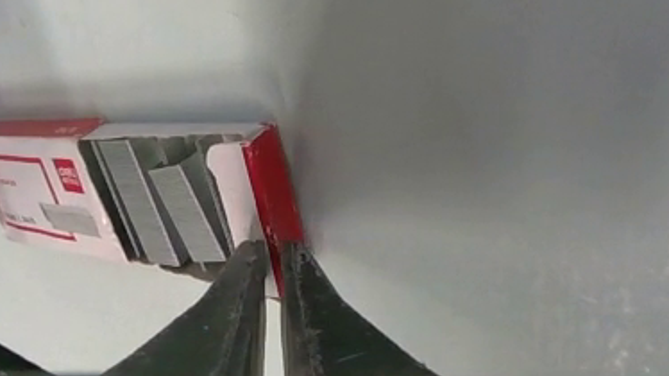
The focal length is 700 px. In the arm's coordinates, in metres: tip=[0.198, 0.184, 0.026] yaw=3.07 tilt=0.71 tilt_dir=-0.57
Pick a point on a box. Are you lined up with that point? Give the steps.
Box: pixel (38, 178)
Going straight down, the gripper lands at: (272, 251)
Error right in the image: about -0.080 m
Error up in the image: about -0.011 m (as if seen from straight overhead; perspective puts the point's pixel above the landing spot)
Image right, in the arm's axes = (cos(yaw), sin(yaw)) = (cos(3.07), sin(3.07)) = (-0.997, 0.072)
Image up, in the arm's axes = (-sin(yaw), cos(yaw)) = (-0.072, -0.997)
Move = error right * image right + error up * image up = -0.080 * (-0.997, 0.072) + (-0.011) * (-0.072, -0.997) = (0.081, 0.005) m
New position = tip + move = (0.198, 0.184) + (0.081, 0.005) = (0.279, 0.189) m
Distance to move = sqrt(0.081^2 + 0.005^2) = 0.081 m
Lined up (within 0.02 m)? 0.081 >= 0.02, so no
